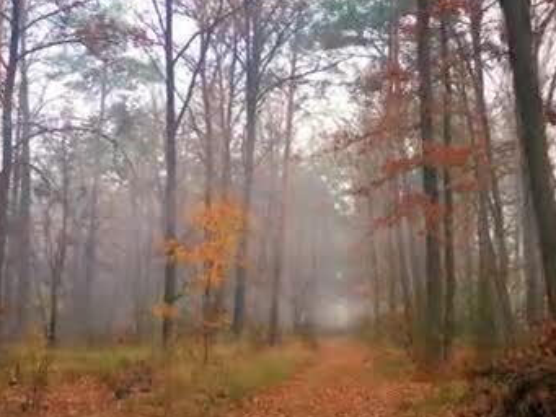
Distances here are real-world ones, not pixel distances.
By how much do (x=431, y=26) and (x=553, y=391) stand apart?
446 inches

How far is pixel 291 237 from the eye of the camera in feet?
154

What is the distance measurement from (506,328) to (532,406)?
6861 millimetres

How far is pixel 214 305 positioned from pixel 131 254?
29550 millimetres

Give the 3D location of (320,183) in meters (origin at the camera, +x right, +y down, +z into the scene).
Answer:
(2.48, -1.47, 48.23)

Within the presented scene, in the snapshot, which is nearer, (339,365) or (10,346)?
(10,346)

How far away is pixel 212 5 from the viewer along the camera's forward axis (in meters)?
21.6

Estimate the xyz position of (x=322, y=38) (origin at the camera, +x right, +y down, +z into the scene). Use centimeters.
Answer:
(126, -483, 2365)

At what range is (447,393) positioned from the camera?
1027cm

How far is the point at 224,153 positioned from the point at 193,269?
20.1 feet

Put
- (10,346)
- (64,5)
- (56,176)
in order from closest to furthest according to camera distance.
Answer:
1. (64,5)
2. (10,346)
3. (56,176)

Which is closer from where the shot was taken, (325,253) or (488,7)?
(488,7)

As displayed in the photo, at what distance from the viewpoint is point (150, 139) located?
35810 millimetres

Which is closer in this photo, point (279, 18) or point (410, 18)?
point (410, 18)

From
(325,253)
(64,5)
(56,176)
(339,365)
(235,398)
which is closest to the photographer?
(235,398)

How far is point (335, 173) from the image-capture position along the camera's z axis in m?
43.9

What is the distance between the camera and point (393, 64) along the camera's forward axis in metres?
15.8

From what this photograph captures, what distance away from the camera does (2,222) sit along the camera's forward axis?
14941 mm

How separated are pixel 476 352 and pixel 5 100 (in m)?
8.84

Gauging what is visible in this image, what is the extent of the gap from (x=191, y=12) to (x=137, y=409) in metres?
13.1

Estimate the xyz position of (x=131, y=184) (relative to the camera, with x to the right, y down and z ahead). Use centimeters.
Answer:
(-665, -106, 3831)

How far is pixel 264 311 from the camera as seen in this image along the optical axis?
1801 inches

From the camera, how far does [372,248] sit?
31761 mm
